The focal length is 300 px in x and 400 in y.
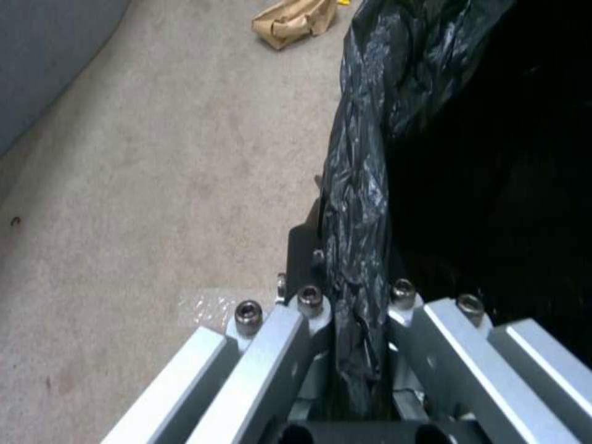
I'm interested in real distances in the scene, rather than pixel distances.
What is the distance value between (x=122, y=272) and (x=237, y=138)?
26.3cm

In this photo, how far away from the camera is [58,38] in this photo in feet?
2.11

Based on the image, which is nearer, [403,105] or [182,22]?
[403,105]

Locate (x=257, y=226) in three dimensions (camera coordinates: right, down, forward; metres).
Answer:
(-0.060, -0.002, 0.487)

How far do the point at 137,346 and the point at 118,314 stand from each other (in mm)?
53

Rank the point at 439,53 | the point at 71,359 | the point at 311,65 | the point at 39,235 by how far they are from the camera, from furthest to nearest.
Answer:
the point at 311,65 → the point at 39,235 → the point at 71,359 → the point at 439,53

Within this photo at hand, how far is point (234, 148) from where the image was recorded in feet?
1.85

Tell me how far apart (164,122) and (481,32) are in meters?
0.61

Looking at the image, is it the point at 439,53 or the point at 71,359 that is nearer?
the point at 439,53

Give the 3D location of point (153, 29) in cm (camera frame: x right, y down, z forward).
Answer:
(-36.4, -38.3, 77.2)

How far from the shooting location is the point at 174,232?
19.35 inches

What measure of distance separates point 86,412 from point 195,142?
37.1cm

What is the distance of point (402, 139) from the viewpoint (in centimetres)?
13.6

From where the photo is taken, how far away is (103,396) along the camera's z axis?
0.39 meters

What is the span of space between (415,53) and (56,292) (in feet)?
1.80

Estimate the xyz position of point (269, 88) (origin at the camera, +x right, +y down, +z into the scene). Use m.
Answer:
(-0.053, -0.220, 0.636)

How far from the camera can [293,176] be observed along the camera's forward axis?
1.719ft

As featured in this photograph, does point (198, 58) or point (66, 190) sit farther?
point (198, 58)

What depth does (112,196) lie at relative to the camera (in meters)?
0.54

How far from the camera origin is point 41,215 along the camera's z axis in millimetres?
532

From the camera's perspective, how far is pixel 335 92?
0.61 meters

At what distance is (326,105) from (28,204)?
0.57 meters

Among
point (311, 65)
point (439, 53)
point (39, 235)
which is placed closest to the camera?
point (439, 53)
